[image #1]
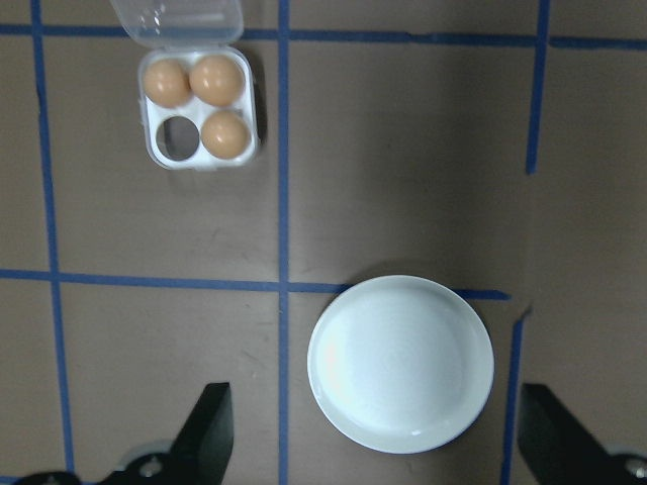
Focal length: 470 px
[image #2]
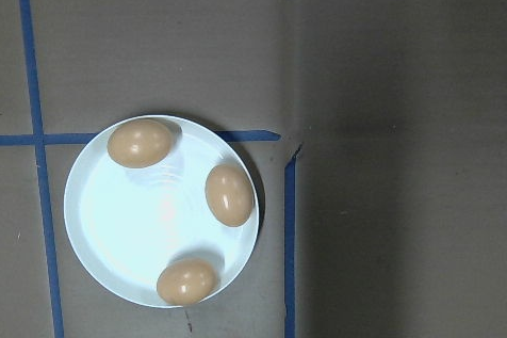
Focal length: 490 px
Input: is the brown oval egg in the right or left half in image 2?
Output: left
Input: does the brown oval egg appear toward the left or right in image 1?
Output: left
